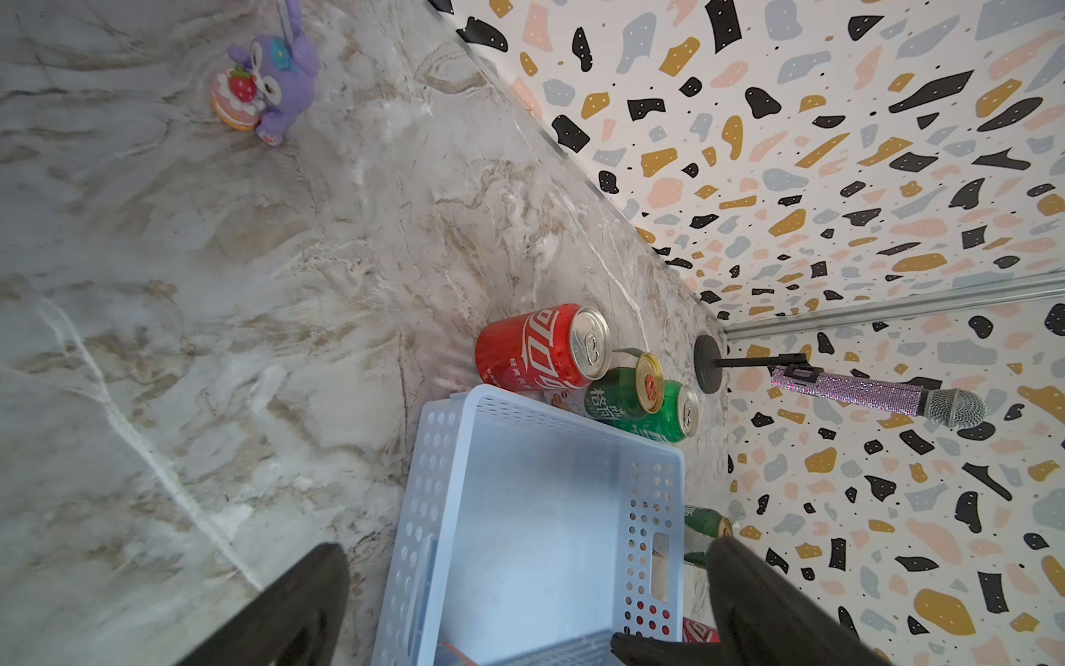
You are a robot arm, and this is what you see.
Between the red can at <541, 350> and the bright green can at <671, 424>, the one closer to the camera is the red can.
The distance of the bright green can at <671, 424> from the red can at <541, 350> is about 19cm.
Measured along its longest side, the red can at <541, 350> is about 12cm.
